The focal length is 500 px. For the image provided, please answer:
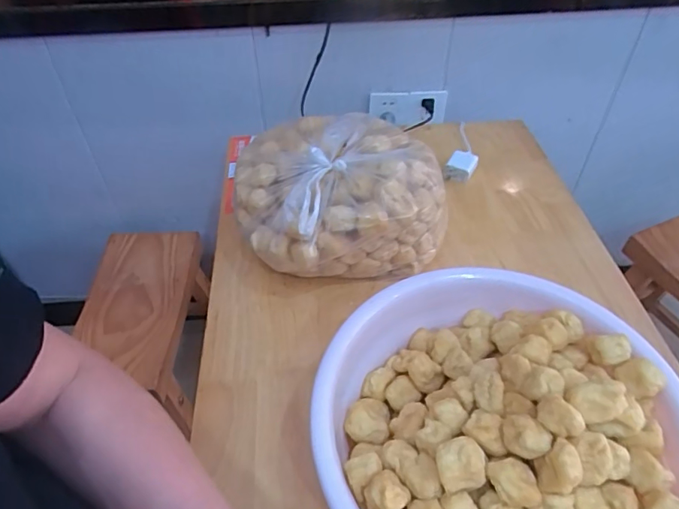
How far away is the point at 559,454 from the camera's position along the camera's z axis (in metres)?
0.392

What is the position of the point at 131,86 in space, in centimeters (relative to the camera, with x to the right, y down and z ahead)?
(-44.0, -35.4, 104.4)

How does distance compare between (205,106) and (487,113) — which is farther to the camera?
(487,113)

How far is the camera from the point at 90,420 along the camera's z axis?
305 mm

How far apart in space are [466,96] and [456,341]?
87.3 centimetres

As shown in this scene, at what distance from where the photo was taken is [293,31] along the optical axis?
101.4cm

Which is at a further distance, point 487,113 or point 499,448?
point 487,113

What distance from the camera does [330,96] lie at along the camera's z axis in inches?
44.20

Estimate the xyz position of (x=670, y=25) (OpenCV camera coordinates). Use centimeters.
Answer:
(81.5, -56.3, 121.9)

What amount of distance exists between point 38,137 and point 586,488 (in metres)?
1.255

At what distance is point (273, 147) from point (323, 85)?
454mm

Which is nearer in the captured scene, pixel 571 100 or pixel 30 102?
pixel 30 102

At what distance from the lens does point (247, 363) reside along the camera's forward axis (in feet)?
2.090

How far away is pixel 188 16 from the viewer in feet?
3.156

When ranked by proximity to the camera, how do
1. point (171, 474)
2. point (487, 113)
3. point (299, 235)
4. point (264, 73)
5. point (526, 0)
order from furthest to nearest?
1. point (487, 113)
2. point (526, 0)
3. point (264, 73)
4. point (299, 235)
5. point (171, 474)

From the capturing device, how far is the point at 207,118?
110.3cm

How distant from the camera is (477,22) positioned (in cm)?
114.0

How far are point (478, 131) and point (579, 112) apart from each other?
466mm

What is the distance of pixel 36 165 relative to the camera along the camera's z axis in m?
1.191

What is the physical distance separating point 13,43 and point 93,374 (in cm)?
96.7

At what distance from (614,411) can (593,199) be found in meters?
1.264

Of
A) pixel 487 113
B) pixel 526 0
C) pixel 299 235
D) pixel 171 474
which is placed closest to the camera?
pixel 171 474

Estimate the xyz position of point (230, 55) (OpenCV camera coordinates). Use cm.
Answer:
(-22.0, -40.1, 99.5)
